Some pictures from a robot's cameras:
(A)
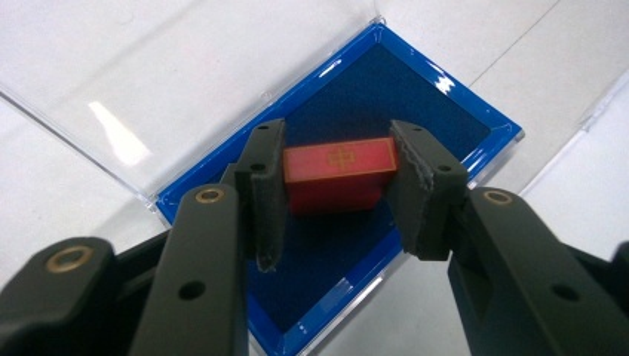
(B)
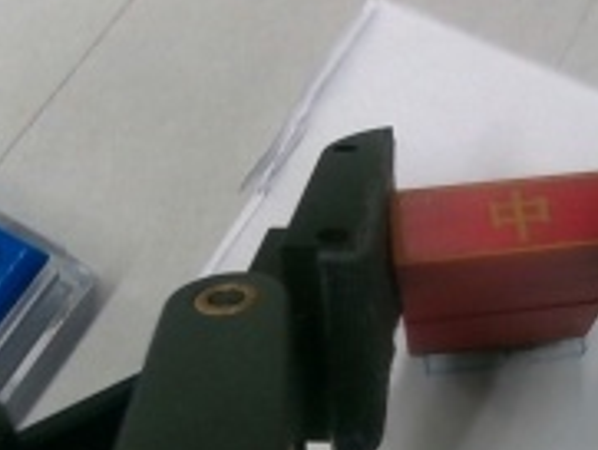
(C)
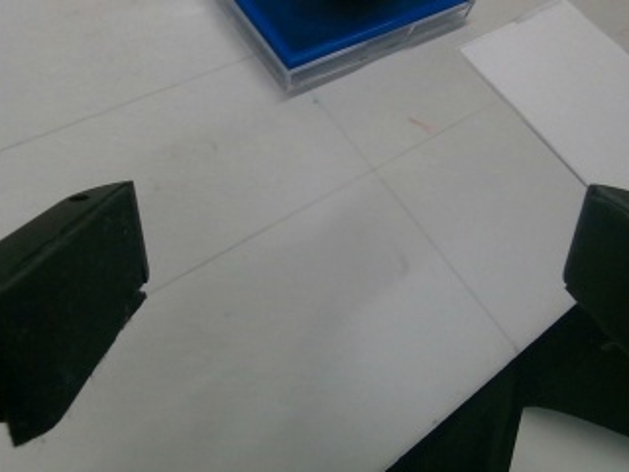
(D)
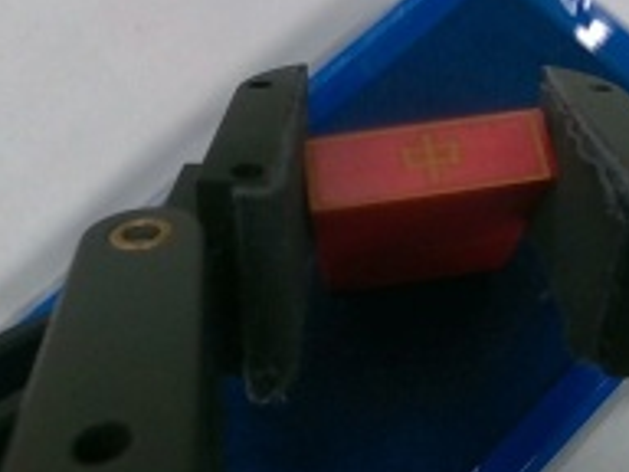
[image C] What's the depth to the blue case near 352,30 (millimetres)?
230 mm
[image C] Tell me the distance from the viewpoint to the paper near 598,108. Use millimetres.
249 mm
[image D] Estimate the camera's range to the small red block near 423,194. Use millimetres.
98 mm
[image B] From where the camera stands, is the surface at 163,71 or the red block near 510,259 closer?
The red block near 510,259
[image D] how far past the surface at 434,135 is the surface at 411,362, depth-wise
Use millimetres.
27 mm
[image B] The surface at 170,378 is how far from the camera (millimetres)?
69 mm
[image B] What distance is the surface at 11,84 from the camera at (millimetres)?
169 mm
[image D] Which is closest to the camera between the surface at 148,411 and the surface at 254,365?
The surface at 148,411
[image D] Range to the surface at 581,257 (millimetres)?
90 mm
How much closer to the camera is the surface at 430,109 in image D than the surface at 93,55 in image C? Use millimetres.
80 mm
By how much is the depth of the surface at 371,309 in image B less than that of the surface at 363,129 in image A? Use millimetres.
55 mm
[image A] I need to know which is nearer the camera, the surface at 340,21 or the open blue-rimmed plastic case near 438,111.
The open blue-rimmed plastic case near 438,111
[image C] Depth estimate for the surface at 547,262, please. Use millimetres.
203 mm
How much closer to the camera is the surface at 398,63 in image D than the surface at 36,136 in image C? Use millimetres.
53 mm
